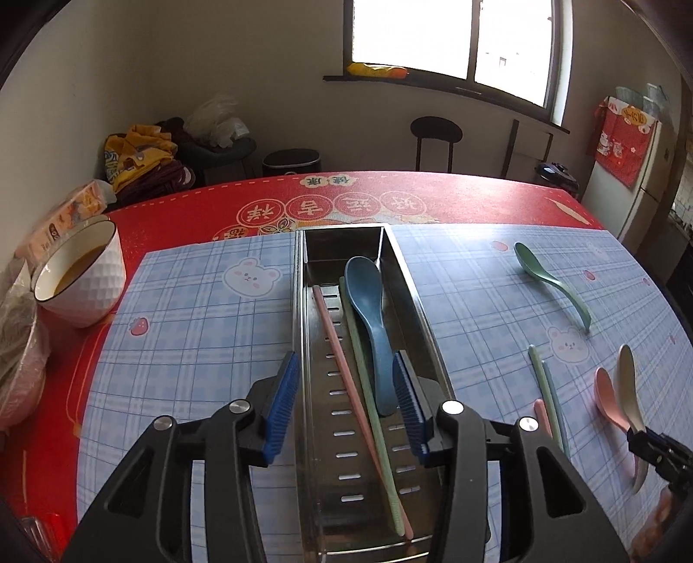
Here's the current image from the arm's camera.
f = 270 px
**Estimate the camera's range to the green chopstick @ x=367, y=390.**
Seen from the camera, the green chopstick @ x=367, y=390 lies at a depth of 0.183 meters.

**Is the dark blue spoon @ x=367, y=312 set back farther from the camera than point x=140, y=253? True or false?**
false

**Find the depth of the long steel utensil tray @ x=400, y=260.**
The long steel utensil tray @ x=400, y=260 is at a depth of 0.231 meters.

**How far off is the green chopstick @ x=367, y=390 from the pink chopstick @ x=346, y=373?**
A straight line from the pink chopstick @ x=346, y=373 to the green chopstick @ x=367, y=390 would be 0.022 meters long.

